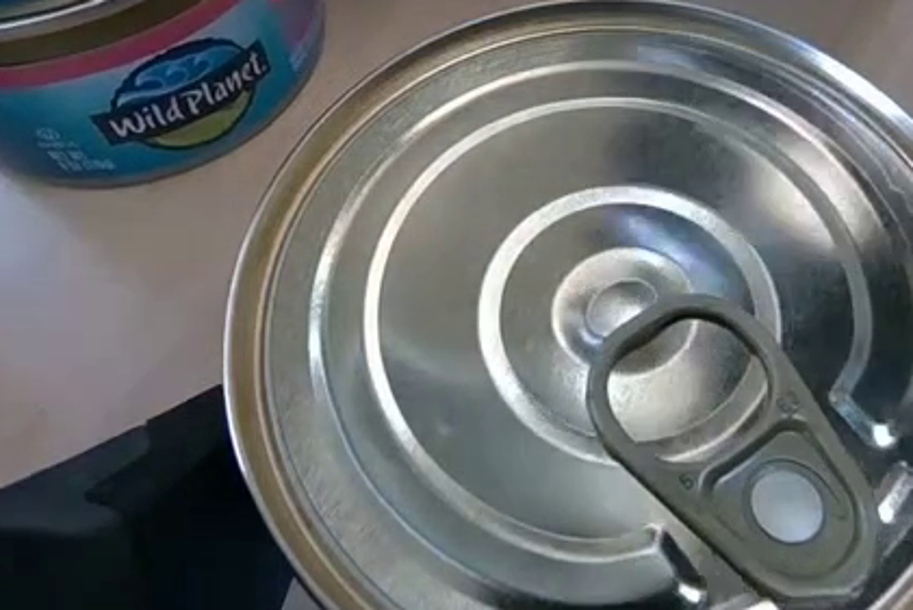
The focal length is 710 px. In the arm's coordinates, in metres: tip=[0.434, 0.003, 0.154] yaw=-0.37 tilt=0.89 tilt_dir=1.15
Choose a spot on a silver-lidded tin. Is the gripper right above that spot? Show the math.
Silver-lidded tin: at (623, 315)
Where the gripper would land: (604, 365)
Error right in the image ~ -0.002 m
Error up in the image ~ -0.005 m (as if seen from straight overhead; perspective puts the point's pixel above the landing spot)
Image right, in the arm's axes = (cos(yaw), sin(yaw)) = (cos(-0.37), sin(-0.37)) = (0.932, -0.362)
Image up, in the arm's axes = (-sin(yaw), cos(yaw)) = (0.362, 0.932)
Move = error right * image right + error up * image up = -0.002 * (0.932, -0.362) + (-0.005) * (0.362, 0.932) = (-0.004, -0.004) m
Goal = tip + move = (0.434, 0.003) + (-0.004, -0.004) = (0.430, -0.001) m
Distance to move = sqrt((-0.004)**2 + (-0.004)**2) = 0.006 m
Lined up (within 0.02 m)? 0.006 < 0.02, so yes
